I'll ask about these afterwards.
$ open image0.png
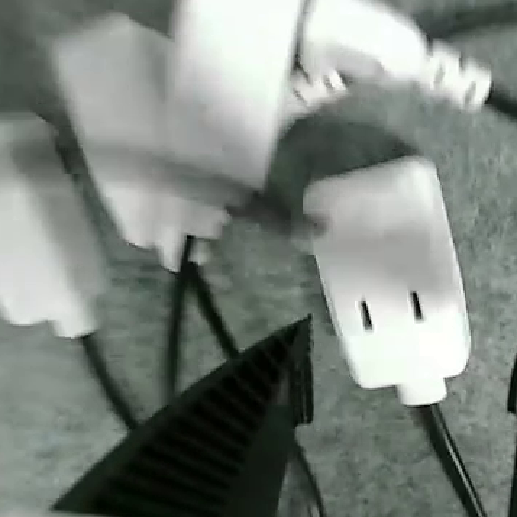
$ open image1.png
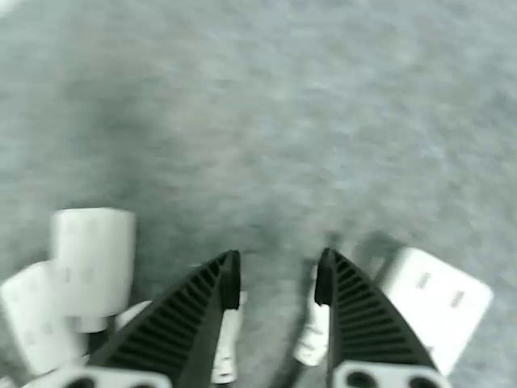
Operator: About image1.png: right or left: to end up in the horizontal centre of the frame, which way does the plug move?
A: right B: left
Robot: B
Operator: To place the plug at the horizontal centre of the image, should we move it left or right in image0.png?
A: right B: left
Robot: B
